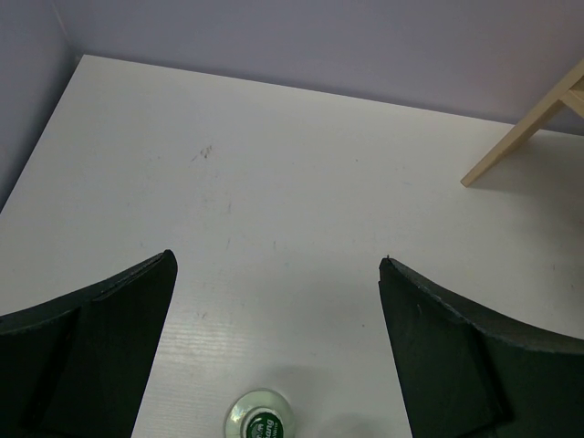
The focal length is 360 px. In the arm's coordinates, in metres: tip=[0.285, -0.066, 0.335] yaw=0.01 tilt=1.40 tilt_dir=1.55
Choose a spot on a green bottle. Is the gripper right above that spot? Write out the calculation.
Green bottle: pixel (262, 414)
Spot straight below the gripper: (242, 366)
Gap right in the image ~ 0.011 m
Gap up in the image ~ -0.054 m
Image right, in the arm's axes = (cos(yaw), sin(yaw)) = (cos(0.01), sin(0.01)) = (1.000, 0.010)
Image up, in the arm's axes = (-sin(yaw), cos(yaw)) = (-0.010, 1.000)
Move = gap right * image right + gap up * image up = 0.011 * (1.000, 0.010) + (-0.054) * (-0.010, 1.000) = (0.012, -0.054) m
Target = tip + move = (0.285, -0.066) + (0.012, -0.054) = (0.297, -0.120) m
Distance to move = sqrt(0.012**2 + (-0.054)**2) = 0.055 m
Lined up (within 0.02 m)? 0.055 >= 0.02, so no
